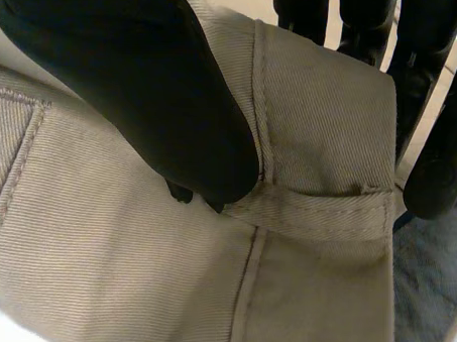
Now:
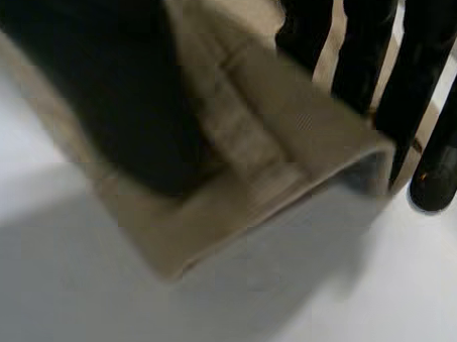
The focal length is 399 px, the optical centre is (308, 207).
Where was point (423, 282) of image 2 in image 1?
out of view
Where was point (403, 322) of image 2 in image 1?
out of view
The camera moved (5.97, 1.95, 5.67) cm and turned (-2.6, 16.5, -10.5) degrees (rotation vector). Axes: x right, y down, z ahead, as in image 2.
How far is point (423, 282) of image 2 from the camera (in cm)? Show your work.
In image 1: out of view, so can't triangulate
Depth: about 19.8 cm
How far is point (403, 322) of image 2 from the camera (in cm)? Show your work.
In image 1: out of view, so can't triangulate
Depth: about 17.3 cm
